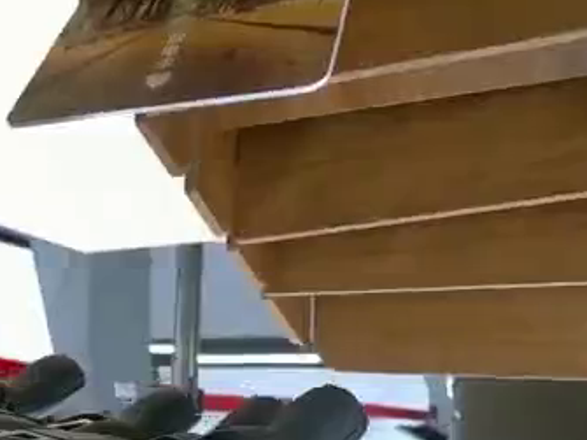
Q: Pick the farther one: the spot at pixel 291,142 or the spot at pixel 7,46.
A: The spot at pixel 7,46.
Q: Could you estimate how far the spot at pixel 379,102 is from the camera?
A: 18.1 centimetres.
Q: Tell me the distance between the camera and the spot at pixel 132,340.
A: 151.2 centimetres.
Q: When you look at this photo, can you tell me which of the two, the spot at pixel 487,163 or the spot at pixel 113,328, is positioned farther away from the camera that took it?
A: The spot at pixel 113,328.
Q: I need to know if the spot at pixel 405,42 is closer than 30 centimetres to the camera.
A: Yes.
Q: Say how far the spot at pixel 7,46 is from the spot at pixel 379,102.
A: 21.0 centimetres.
